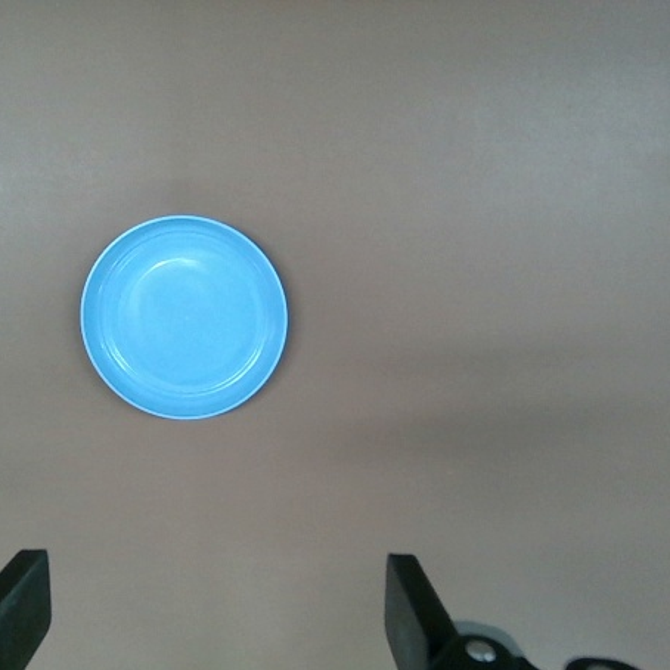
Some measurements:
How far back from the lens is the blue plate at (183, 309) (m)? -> 0.566 m
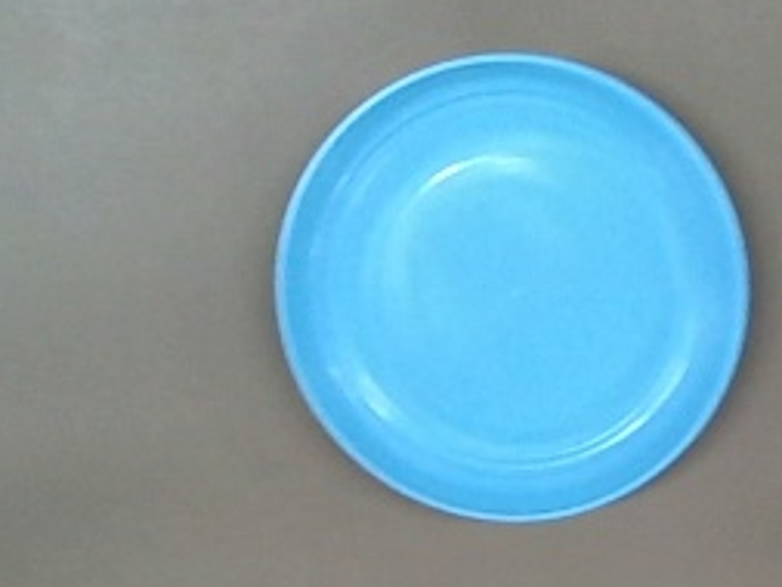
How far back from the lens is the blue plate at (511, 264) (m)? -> 0.518 m
